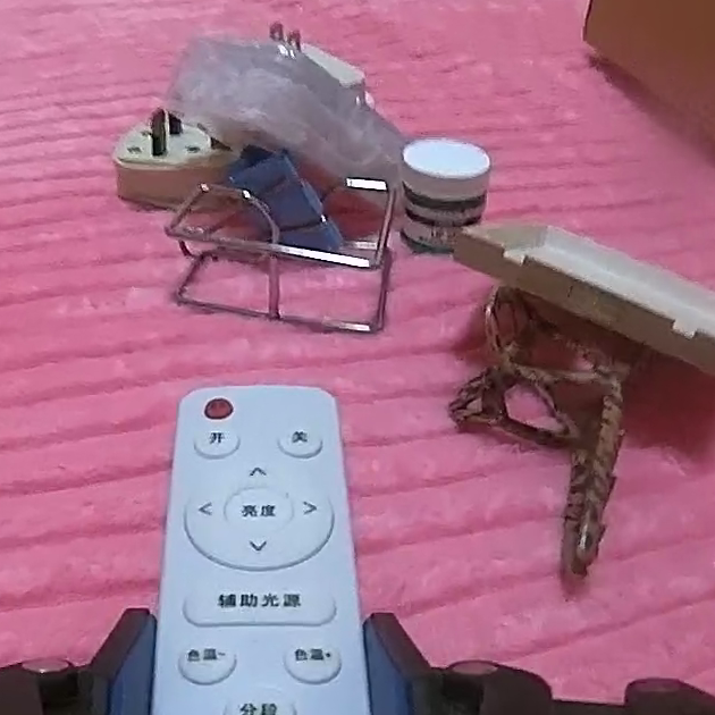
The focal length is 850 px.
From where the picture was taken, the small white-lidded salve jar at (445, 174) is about 27.3 centimeters away.
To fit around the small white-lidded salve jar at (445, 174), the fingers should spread 2.9 centimeters.
